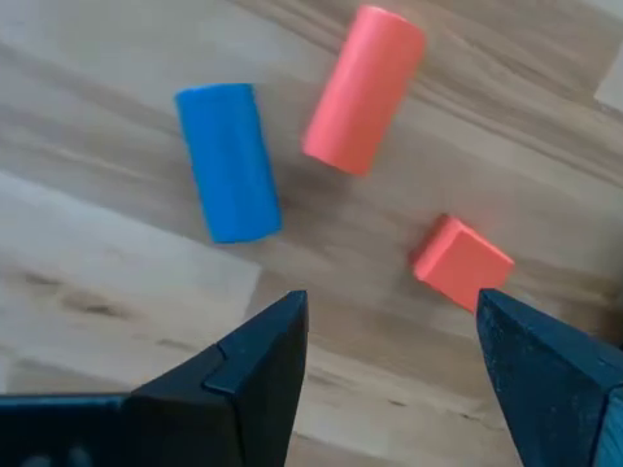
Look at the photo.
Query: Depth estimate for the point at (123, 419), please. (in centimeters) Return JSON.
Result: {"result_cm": 3.8}
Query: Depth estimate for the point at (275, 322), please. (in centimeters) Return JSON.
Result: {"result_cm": 8.5}
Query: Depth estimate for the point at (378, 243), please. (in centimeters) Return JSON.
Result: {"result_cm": 20.9}
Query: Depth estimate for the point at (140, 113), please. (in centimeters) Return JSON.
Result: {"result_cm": 19.6}
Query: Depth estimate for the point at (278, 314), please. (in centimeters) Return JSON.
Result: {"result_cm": 9.0}
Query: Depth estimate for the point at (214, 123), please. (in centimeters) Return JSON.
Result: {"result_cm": 17.0}
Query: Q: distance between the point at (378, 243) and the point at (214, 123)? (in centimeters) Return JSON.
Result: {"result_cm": 9.4}
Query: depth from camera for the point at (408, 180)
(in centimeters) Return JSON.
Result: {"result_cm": 19.9}
